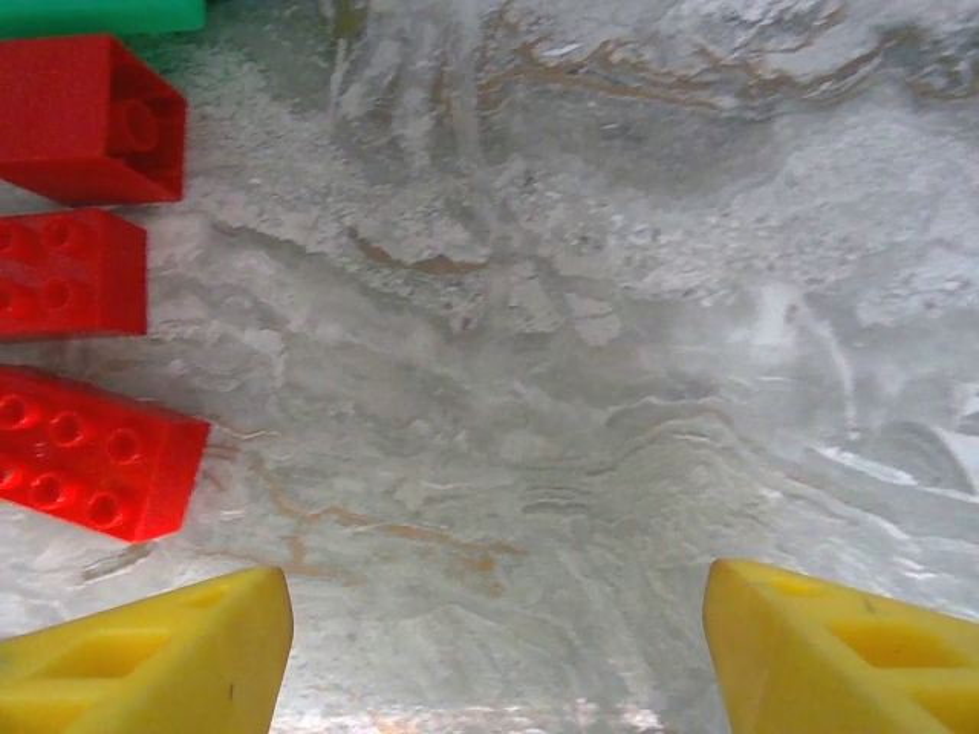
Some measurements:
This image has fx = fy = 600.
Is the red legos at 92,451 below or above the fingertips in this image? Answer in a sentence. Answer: The red legos at 92,451 appears above the fingertips in the image.
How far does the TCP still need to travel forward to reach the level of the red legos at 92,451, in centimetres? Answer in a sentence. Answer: The forward distance from the fingertips along the tool axis to the red legos at 92,451 is 5.7cm.
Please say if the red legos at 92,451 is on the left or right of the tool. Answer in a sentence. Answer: To bring the tool in line with the red legos at 92,451, nudge it left.
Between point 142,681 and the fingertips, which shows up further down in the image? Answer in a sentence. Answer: Point 142,681 is further down in the image.
